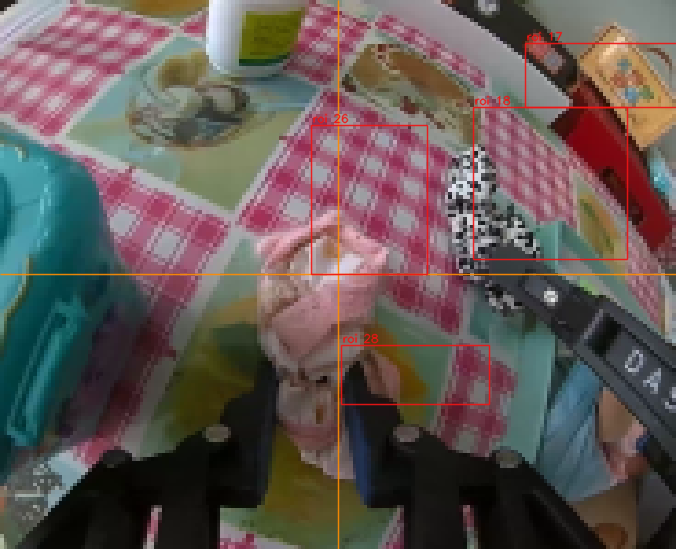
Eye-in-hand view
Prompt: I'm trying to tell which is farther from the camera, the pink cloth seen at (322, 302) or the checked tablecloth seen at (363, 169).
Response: checked tablecloth

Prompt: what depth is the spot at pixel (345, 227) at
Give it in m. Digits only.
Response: 0.134

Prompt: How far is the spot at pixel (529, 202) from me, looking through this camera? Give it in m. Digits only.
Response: 0.232

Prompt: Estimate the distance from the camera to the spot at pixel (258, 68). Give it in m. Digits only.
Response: 0.174

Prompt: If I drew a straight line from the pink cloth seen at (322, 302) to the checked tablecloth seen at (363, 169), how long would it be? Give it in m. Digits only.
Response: 0.098

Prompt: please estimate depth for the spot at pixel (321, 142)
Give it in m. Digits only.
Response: 0.181

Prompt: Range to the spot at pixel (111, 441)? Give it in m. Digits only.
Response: 0.098

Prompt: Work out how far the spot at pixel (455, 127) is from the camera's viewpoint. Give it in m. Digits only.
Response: 0.230

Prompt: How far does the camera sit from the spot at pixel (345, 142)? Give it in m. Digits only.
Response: 0.187

